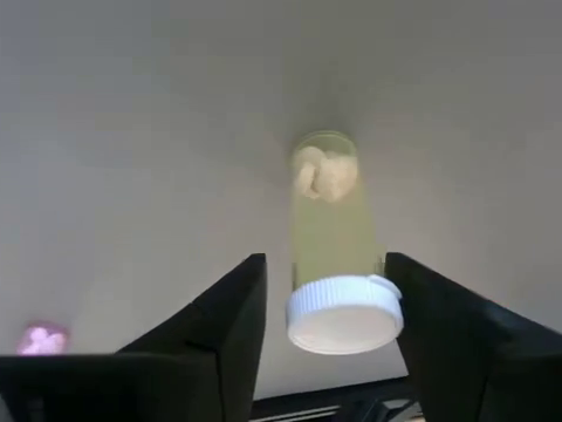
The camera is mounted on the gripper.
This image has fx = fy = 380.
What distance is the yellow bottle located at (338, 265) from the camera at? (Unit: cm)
8.6
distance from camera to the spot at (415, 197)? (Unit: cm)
13.9
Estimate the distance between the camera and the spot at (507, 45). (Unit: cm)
9.8
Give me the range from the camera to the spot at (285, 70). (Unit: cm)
10.5
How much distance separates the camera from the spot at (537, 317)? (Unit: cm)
20.3
